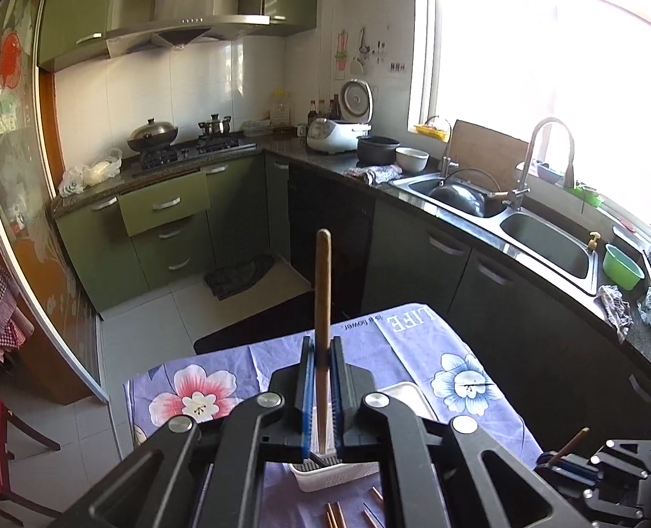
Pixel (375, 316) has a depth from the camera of 0.56 m.
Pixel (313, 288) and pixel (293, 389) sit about 1.61 m from each other.
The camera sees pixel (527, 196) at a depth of 0.97 m.
